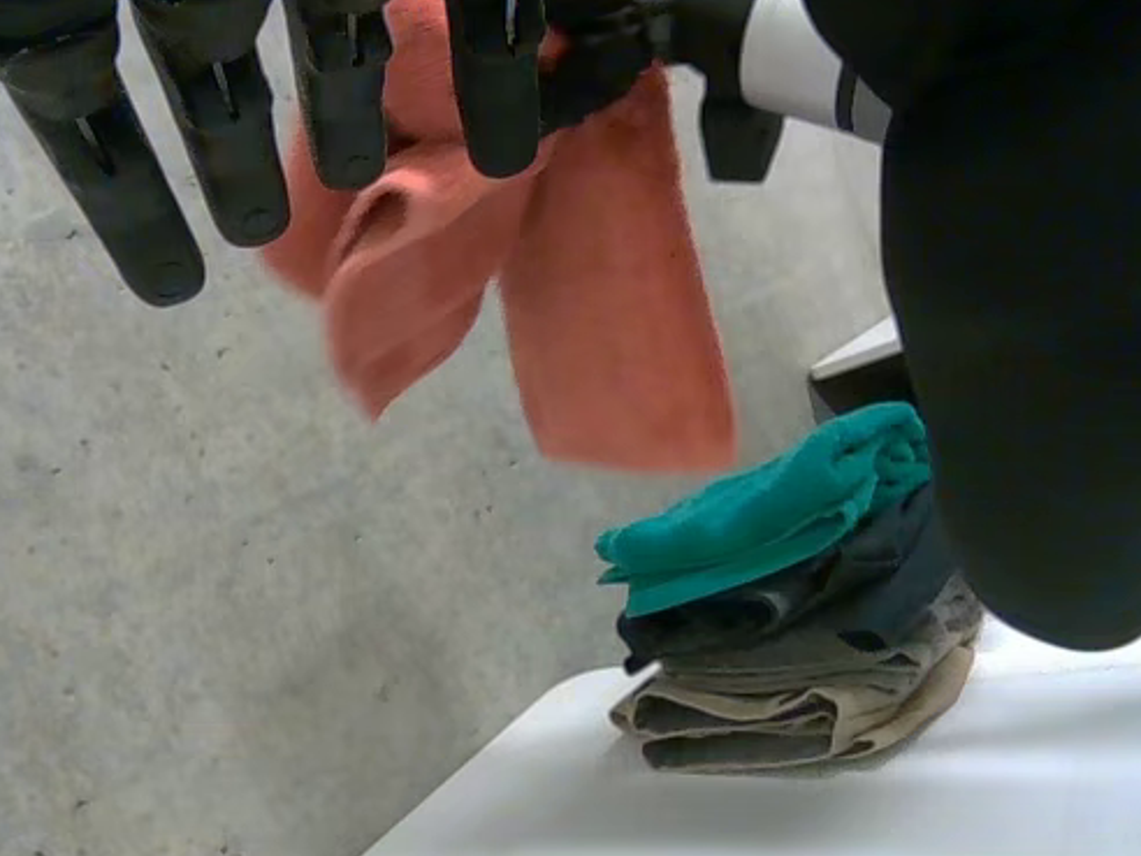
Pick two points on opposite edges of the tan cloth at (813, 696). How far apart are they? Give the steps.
True span ≈ 24.8 cm
Edge pixels: (643, 748), (969, 649)
Apparent span = sqrt((969 - 643)^2 + (748 - 649)^2) = 341 px
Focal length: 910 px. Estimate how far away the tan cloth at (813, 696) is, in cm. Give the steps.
Distance from the camera = focal length * true span / apparent span = 910 * 24.8 / 341 = 66.2 cm
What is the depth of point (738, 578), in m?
0.601
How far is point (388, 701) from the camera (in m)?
0.846
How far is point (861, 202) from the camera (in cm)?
220.6
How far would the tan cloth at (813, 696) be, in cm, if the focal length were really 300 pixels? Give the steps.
Distance from the camera = focal length * true span / apparent span = 300 * 24.8 / 341 = 21.8 cm
